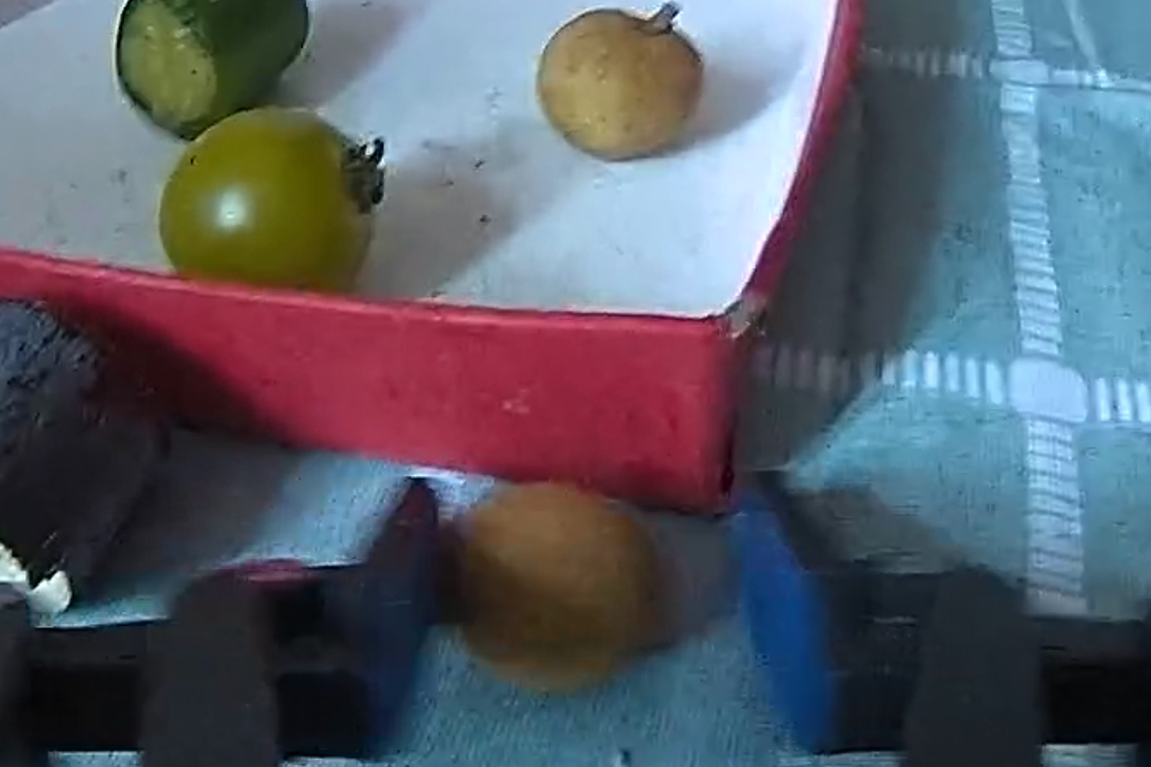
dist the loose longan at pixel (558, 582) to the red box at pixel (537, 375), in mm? About 29 millimeters, straight-line.
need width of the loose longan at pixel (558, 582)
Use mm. 24 millimeters wide.
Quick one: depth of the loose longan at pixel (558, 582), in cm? Somewhere near 13.9 centimeters.
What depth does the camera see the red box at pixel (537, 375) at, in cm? About 15.9 centimeters.
